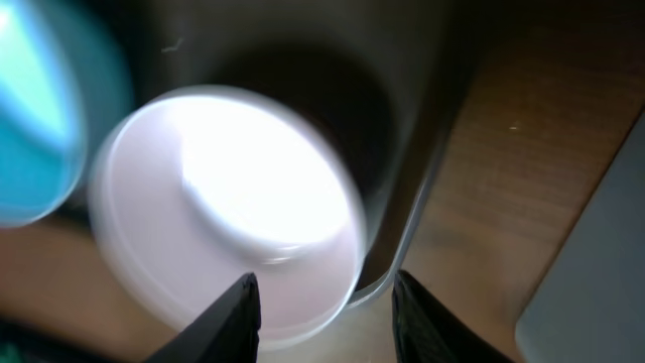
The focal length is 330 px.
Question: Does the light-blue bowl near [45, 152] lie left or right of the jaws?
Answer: Left for the light-blue bowl near [45, 152].

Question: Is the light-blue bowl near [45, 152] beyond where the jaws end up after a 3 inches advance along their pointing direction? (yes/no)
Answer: yes

